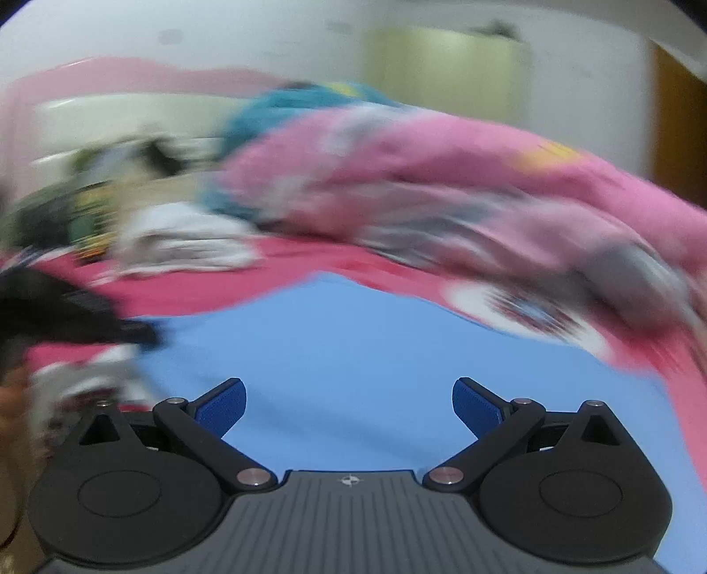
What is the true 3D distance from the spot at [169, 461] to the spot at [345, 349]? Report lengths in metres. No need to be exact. 0.23 m
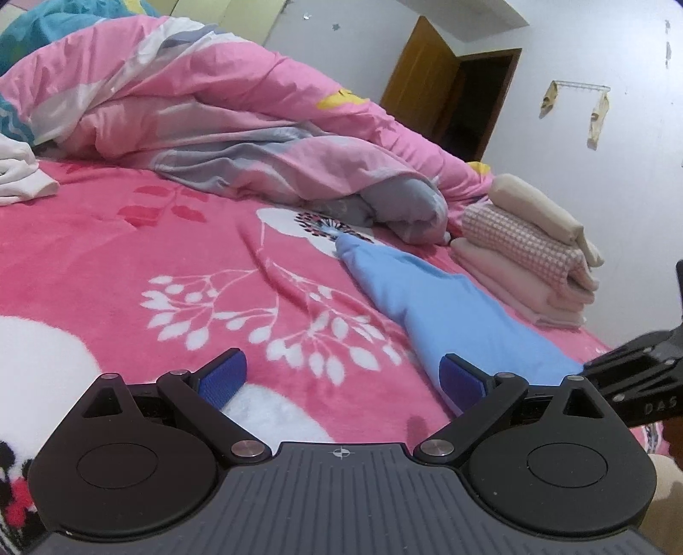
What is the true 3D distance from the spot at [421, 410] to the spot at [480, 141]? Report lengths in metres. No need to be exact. 2.46 m
